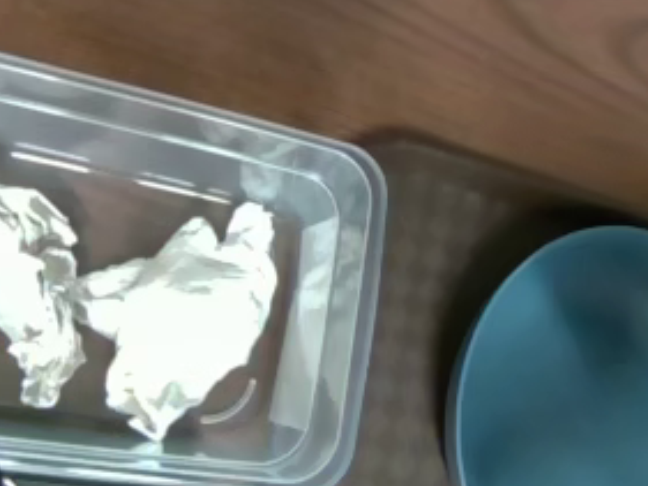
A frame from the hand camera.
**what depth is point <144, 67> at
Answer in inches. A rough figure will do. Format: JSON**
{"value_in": 15}

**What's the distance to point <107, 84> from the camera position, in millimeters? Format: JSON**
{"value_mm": 266}

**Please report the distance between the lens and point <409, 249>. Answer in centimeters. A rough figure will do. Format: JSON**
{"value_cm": 40}

